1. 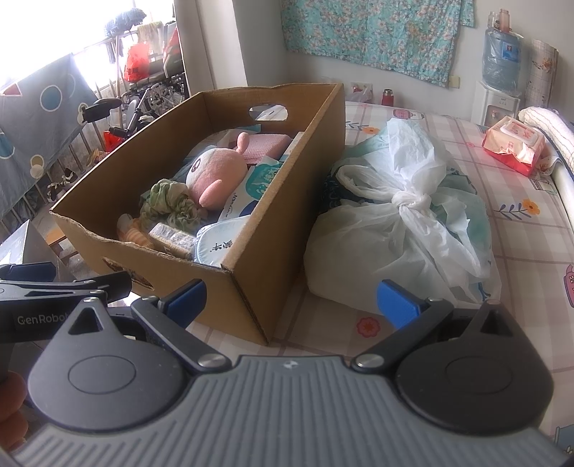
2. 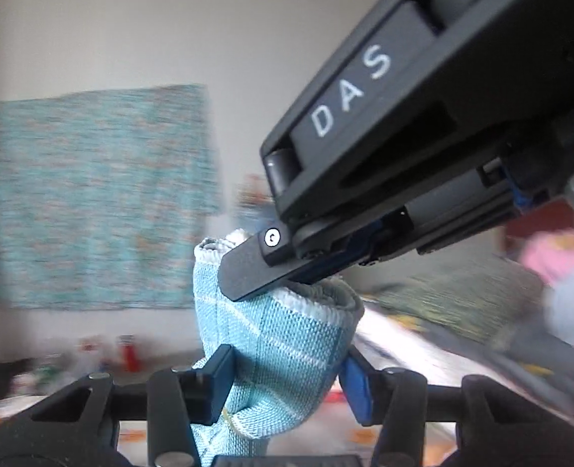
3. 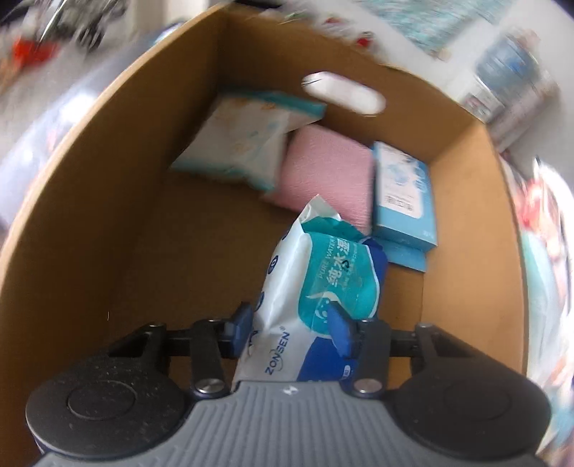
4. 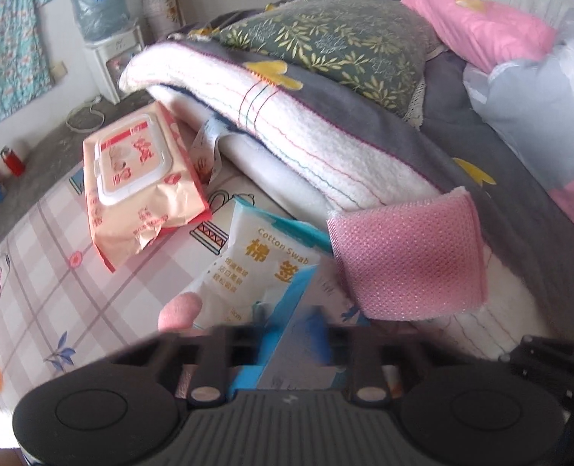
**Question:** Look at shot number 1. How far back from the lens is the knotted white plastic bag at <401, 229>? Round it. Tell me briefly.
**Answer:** I'd estimate 8in.

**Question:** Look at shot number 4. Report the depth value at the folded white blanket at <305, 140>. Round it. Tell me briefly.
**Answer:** Maybe 8in.

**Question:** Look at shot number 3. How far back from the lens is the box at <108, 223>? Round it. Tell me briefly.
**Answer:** Somewhere near 5in.

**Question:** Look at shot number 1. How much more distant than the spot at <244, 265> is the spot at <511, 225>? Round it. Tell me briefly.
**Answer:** Estimated 5in.

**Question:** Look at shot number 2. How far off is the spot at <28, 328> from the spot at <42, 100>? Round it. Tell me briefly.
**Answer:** I'd say 45in.

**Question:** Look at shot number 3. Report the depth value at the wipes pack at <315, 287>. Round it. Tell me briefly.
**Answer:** Roughly 6in.

